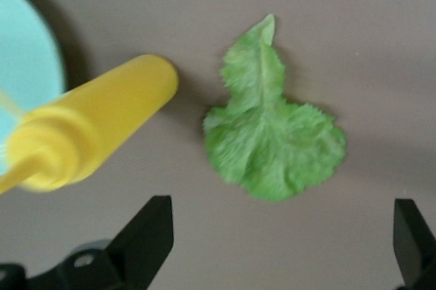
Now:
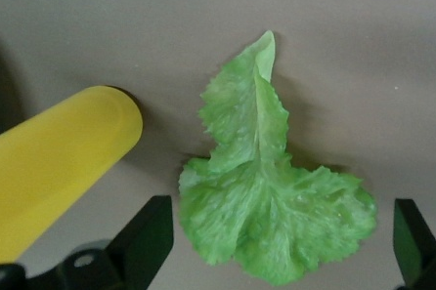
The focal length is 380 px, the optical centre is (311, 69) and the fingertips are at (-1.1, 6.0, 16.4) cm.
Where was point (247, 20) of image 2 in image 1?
[255, 7]
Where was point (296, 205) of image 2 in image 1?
[288, 141]
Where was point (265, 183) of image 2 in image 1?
[266, 123]
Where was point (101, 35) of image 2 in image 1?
[148, 17]
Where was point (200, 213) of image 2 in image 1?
[220, 144]
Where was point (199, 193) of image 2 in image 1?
[219, 131]
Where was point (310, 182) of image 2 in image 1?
[298, 116]
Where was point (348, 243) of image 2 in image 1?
[325, 168]
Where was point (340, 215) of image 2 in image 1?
[320, 146]
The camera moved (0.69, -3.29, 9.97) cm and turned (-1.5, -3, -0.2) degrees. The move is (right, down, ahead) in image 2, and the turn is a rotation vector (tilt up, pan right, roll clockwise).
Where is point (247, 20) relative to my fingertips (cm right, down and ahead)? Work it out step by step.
Match in image 1: (255, 7)
Lens distortion: small
Corrected for the turn = (255, 7) rotated by (1.5, 3, 0.2) degrees = (275, -3)
Parallax in x = 275 - 247 = 28 px
Pixels from centre = 275 - 311 = -36 px
Depth = (focal length * move right - pixels from centre * move ahead) / parallax = (380 * 0.69 - (-36) * 9.97) / 28 = (262.2 - (-358.92)) / 28 = 621.12 / 28 = 22.2 cm
Right of the camera = (x - centre x) * depth / focal length = (247 - 311) * 22.2 / 380 = -3.7 cm
Down from the camera = (y - centre y) * depth / focal length = (20 - 69) * 22.2 / 380 = -2.9 cm
From the fingertips = (right, down, depth) - fingertips = (-3.7, -2.9, 22.2) - (-1.1, 6.0, 16.4) = (-2.6, -8.9, 5.8) cm
Between the fingers? no
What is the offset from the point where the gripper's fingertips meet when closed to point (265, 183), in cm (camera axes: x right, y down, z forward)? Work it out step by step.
Match in image 1: (266, 123)
Lens distortion: small
Corrected for the turn = (266, 123) rotated by (1.5, 3, 0.2) degrees = (286, 113)
Parallax in y = 113 - 183 = -70 px
Pixels from centre = 113 - 69 = 44 px
Depth = (focal length * move down - pixels from centre * move ahead) / parallax = (380 * (-3.29) - 44 * 9.97) / (-70) = (-1250.2 - 438.68) / (-70) = -1688.88 / (-70) = 24.1 cm
Right of the camera = (x - centre x) * depth / focal length = (265 - 311) * 24.1 / 380 = -2.9 cm
Down from the camera = (y - centre y) * depth / focal length = (183 - 69) * 24.1 / 380 = 7.2 cm
From the fingertips = (right, down, depth) - fingertips = (-2.9, 7.2, 24.1) - (-1.1, 6.0, 16.4) = (-1.8, 1.2, 7.7) cm
Between the fingers? no
